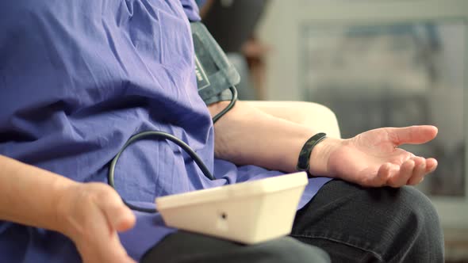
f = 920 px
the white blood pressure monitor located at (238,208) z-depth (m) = 0.991
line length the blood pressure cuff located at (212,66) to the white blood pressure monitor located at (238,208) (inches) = 17.6
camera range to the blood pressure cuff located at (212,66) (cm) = 139.8
